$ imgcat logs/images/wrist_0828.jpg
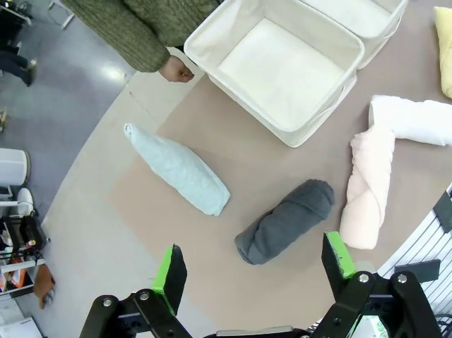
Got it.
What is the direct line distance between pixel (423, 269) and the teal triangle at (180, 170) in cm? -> 68.0 centimetres
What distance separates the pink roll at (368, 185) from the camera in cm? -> 39.8 centimetres
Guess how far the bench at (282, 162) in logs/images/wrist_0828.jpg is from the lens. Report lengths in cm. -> 52.4 centimetres
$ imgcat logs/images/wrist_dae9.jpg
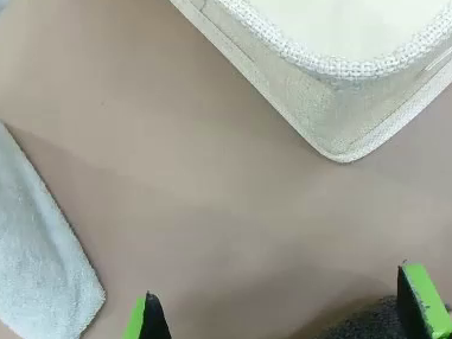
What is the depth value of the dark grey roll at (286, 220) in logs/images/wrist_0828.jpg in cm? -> 44.7 centimetres
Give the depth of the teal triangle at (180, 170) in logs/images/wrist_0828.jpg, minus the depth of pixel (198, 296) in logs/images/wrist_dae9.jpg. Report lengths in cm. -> 22.2 centimetres
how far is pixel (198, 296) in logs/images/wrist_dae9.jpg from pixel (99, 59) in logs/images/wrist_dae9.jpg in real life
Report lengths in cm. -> 17.3 centimetres
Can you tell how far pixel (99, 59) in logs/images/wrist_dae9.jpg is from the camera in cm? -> 28.6 centimetres
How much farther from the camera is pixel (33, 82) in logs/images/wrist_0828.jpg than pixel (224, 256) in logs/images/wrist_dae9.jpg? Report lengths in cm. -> 203.2 centimetres
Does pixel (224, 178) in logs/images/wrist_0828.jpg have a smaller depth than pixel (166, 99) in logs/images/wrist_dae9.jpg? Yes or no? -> No
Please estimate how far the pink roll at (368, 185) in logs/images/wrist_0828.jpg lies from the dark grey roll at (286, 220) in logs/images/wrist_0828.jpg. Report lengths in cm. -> 16.2 centimetres
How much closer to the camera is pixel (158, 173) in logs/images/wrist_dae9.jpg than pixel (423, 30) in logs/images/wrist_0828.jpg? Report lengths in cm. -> 14.8 centimetres
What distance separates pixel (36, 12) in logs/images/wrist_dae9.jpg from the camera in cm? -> 30.6 centimetres
